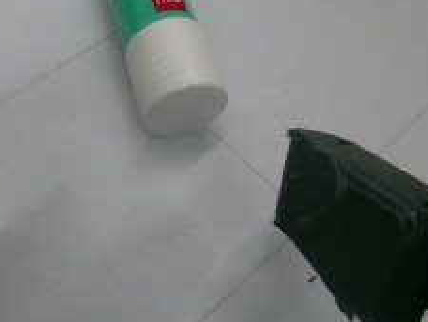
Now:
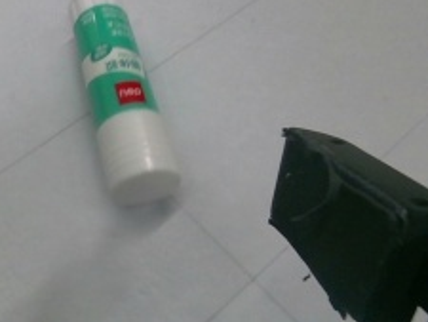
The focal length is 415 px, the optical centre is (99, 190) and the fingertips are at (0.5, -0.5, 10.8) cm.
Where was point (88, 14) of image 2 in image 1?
out of view
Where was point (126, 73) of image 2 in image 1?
out of view
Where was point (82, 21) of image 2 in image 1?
out of view
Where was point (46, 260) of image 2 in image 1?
[64, 196]
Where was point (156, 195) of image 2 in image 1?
[198, 118]
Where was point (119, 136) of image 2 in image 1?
[155, 47]
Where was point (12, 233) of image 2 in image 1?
[22, 166]
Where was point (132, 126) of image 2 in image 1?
[171, 36]
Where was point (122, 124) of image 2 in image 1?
[159, 34]
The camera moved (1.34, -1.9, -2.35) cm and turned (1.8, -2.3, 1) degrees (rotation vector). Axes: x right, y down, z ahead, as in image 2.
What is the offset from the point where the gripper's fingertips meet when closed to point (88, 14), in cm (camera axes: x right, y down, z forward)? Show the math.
Same point in image 1: out of view, so can't triangulate
Depth ≈ 16.9 cm
Right of the camera = (x − centre x) × depth / focal length = (88 − 99) × 16.9 / 415 = -0.4 cm
Down from the camera = (y − centre y) × depth / focal length = (14 − 190) × 16.9 / 415 = -7.2 cm
Offset = (right, down, depth) − fingertips = (-0.4, -7.2, 16.9) − (0.5, -0.5, 10.8) = (-0.9, -6.7, 6.1) cm
If I closed now, would that point be between the fingertips? no
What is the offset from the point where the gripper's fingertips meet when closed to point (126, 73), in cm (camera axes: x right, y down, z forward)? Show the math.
Same point in image 1: out of view, so can't triangulate
Depth ≈ 15.2 cm
Right of the camera = (x − centre x) × depth / focal length = (126 − 99) × 15.2 / 415 = 1.0 cm
Down from the camera = (y − centre y) × depth / focal length = (73 − 190) × 15.2 / 415 = -4.3 cm
Offset = (right, down, depth) − fingertips = (1.0, -4.3, 15.2) − (0.5, -0.5, 10.8) = (0.5, -3.8, 4.4) cm
If I closed now, would that point be between the fingertips? no
